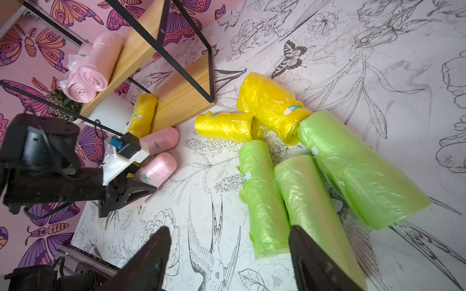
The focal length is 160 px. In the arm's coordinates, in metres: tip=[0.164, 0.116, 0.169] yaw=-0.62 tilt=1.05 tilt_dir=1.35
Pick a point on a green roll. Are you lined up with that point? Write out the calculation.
Green roll: at (382, 195)
Spot straight below the gripper: (299, 234)
Gap right in the image ≈ 0.091 m
Gap up in the image ≈ 0.032 m
Image right, in the arm's axes = (cos(yaw), sin(yaw)) = (cos(-0.62), sin(-0.62)) = (0.814, -0.581)
Image up, in the arm's axes = (-sin(yaw), cos(yaw)) = (0.581, 0.814)
Move = gap right × image right + gap up × image up = 0.091 × (0.814, -0.581) + 0.032 × (0.581, 0.814) = (0.093, -0.027) m
New position = tip + move = (0.164, 0.116) + (0.093, -0.027) = (0.257, 0.089) m
Length of the move = √(0.093² + (-0.027)²) = 0.097 m
Lined up (within 0.02 m)? 0.097 ≥ 0.02, so no
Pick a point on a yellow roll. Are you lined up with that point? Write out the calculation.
Yellow roll: at (266, 99)
Spot straight below the gripper: (299, 234)
Gap right in the image ≈ -0.006 m
Gap up in the image ≈ 0.176 m
Image right, in the arm's axes = (cos(yaw), sin(yaw)) = (cos(-0.62), sin(-0.62)) = (0.814, -0.581)
Image up, in the arm's axes = (-sin(yaw), cos(yaw)) = (0.581, 0.814)
Move = gap right × image right + gap up × image up = -0.006 × (0.814, -0.581) + 0.176 × (0.581, 0.814) = (0.097, 0.147) m
New position = tip + move = (0.164, 0.116) + (0.097, 0.147) = (0.261, 0.263) m
Length of the move = √(0.097² + 0.147²) = 0.176 m
Lined up (within 0.02 m)? 0.176 ≥ 0.02, so no
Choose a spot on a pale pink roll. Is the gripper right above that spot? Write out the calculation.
Pale pink roll: at (97, 65)
Spot straight below the gripper: (299, 234)
Gap right in the image ≈ -0.271 m
Gap up in the image ≈ 0.265 m
Image right, in the arm's axes = (cos(yaw), sin(yaw)) = (cos(-0.62), sin(-0.62)) = (0.814, -0.581)
Image up, in the arm's axes = (-sin(yaw), cos(yaw)) = (0.581, 0.814)
Move = gap right × image right + gap up × image up = -0.271 × (0.814, -0.581) + 0.265 × (0.581, 0.814) = (-0.067, 0.373) m
New position = tip + move = (0.164, 0.116) + (-0.067, 0.373) = (0.097, 0.489) m
Length of the move = √((-0.067)² + 0.373²) = 0.379 m
Lined up (within 0.02 m)? 0.379 ≥ 0.02, so no
